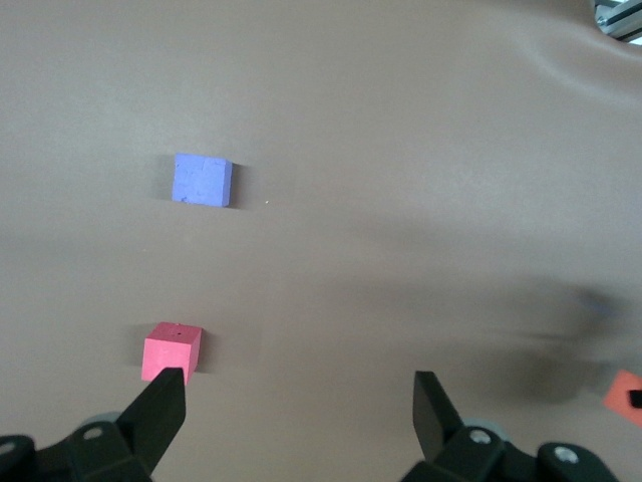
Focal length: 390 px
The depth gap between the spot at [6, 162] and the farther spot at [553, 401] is 4.9 inches.
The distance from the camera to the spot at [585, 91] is 22.1 inches.
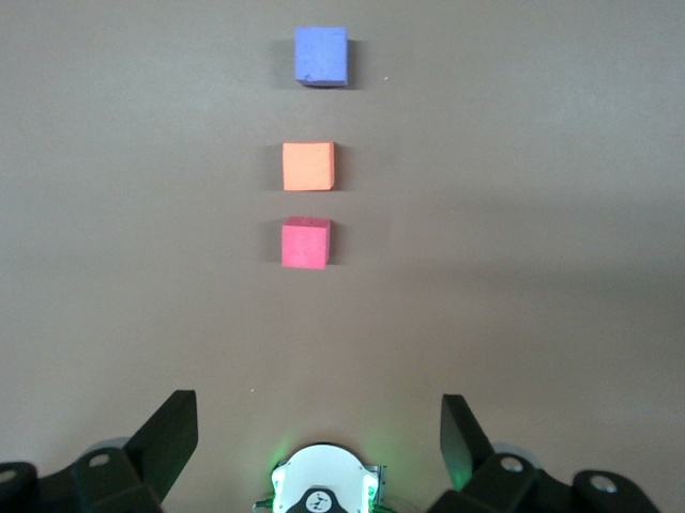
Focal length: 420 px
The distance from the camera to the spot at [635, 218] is 23.1 inches.
